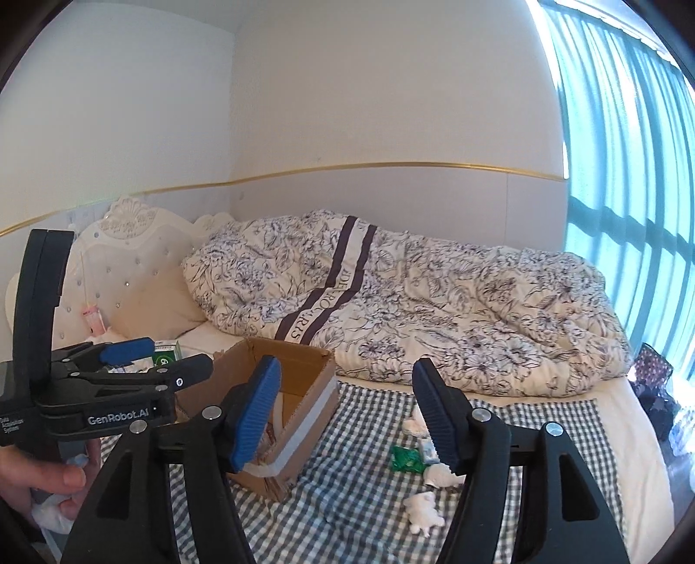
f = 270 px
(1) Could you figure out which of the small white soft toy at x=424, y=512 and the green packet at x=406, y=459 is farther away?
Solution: green packet
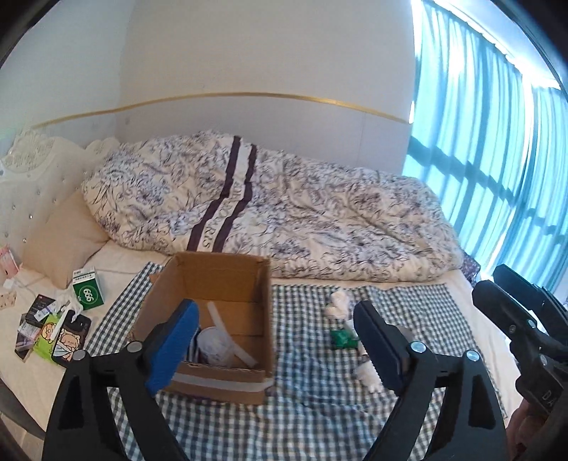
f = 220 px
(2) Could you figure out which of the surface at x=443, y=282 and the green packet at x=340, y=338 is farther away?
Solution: surface at x=443, y=282
